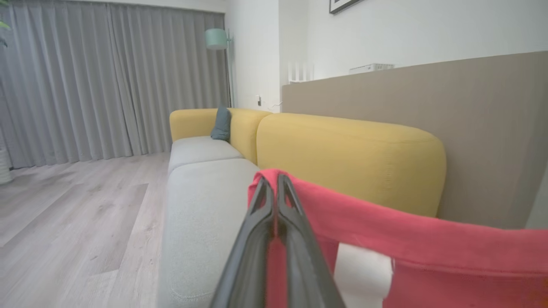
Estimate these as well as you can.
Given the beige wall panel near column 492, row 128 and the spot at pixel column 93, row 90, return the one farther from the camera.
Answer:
The spot at pixel column 93, row 90
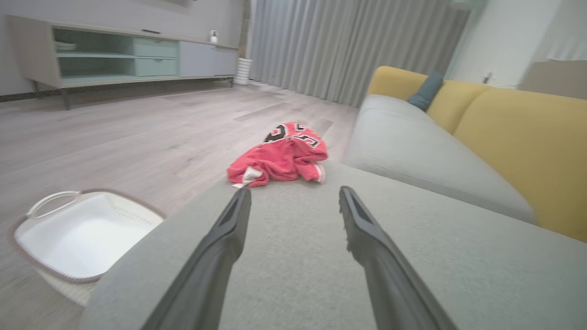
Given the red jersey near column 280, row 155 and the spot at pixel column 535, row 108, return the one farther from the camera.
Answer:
The spot at pixel column 535, row 108
